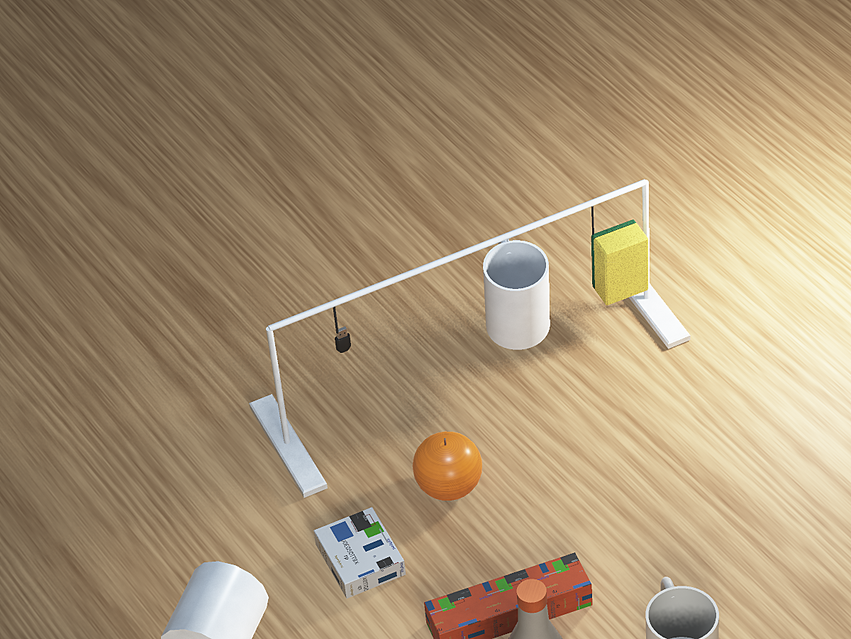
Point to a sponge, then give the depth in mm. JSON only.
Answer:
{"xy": [620, 262], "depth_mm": 3178}

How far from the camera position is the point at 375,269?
11.096 ft

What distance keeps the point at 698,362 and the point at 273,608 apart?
1.978 ft

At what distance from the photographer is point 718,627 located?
2.871m

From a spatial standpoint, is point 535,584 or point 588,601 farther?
point 588,601

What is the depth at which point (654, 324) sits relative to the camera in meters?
3.269

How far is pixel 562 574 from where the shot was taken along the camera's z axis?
2.979m

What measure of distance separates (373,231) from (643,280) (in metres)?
0.393

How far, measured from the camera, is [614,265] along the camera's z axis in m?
3.177

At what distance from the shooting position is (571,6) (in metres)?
3.708

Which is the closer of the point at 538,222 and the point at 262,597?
the point at 262,597

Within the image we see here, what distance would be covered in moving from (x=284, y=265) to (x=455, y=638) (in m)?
0.645

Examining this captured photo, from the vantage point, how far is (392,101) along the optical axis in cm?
359.9

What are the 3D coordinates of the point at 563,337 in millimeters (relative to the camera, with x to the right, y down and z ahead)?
(167, 22, 3279)

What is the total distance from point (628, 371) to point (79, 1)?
1045 mm

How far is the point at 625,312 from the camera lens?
3.301 metres

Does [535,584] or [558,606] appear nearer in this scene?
[535,584]

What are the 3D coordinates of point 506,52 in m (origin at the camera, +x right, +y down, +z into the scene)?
(0.109, -0.358, 3.651)
